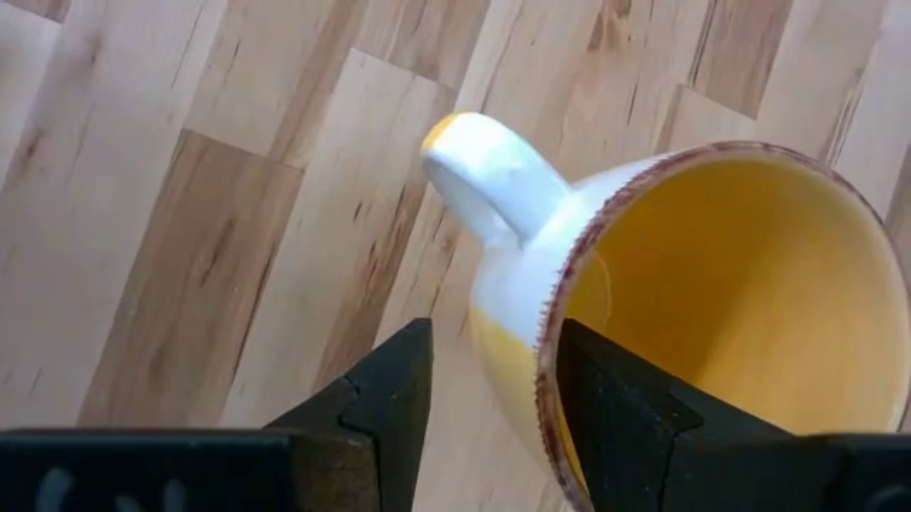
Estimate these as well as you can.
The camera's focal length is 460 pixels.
If the handle is to end up where the mug is now, must it go left or right in the camera view?
Right
Which edge should a side-to-side scan start from, left or right, if the handle is meant to come after the mug?
Right
